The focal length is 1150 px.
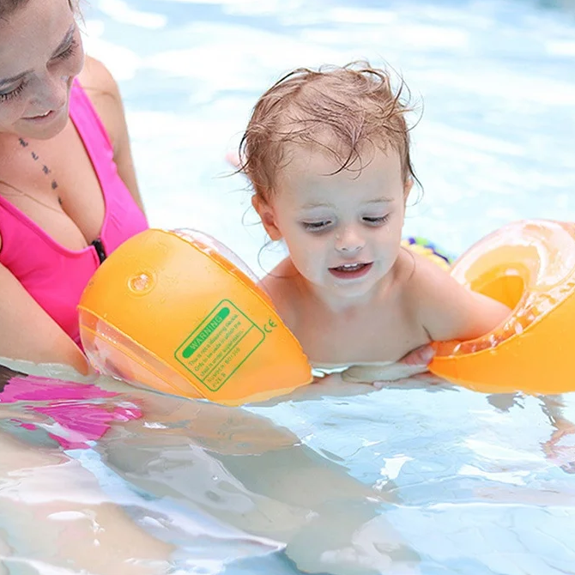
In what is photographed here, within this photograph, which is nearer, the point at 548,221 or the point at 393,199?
the point at 393,199

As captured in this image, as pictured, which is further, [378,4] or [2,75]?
[378,4]

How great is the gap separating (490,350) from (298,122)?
2.64 ft

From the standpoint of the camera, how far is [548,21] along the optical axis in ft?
23.0

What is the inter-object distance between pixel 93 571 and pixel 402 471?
863 millimetres

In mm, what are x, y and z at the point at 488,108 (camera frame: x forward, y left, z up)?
(5875, -1036, 921)

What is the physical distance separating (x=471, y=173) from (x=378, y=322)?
2.44 meters

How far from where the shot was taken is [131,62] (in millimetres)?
6480

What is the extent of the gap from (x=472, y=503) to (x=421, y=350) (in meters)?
0.45

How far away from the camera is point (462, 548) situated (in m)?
2.61

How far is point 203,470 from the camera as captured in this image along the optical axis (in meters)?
2.73

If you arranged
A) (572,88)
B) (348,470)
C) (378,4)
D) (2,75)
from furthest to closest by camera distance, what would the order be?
(378,4)
(572,88)
(348,470)
(2,75)

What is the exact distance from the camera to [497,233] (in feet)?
10.9

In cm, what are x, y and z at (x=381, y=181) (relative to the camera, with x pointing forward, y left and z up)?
(256, -21, 24)

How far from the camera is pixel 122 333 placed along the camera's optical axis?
270cm

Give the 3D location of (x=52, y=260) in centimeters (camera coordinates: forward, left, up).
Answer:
(282, 58, 7)

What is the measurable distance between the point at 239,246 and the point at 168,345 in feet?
6.41

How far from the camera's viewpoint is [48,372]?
2.78 metres

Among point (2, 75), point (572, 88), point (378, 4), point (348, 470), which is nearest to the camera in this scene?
point (2, 75)

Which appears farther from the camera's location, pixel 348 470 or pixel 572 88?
pixel 572 88

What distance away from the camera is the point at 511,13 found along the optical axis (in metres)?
7.15

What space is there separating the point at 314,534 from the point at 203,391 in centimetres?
43

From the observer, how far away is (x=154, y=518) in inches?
102
